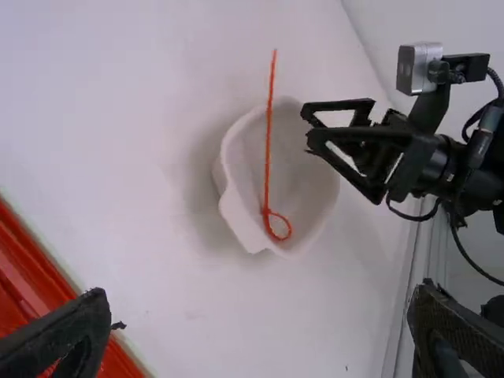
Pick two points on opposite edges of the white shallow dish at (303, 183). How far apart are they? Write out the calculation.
Actual size ≈ 14.5 cm
Edges: (240, 119), (308, 249)
Size in pixels = √((308 - 240)² + (249 - 119)²) = 147 px
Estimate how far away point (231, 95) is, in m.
0.361
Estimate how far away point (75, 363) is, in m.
0.081
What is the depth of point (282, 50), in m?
0.484
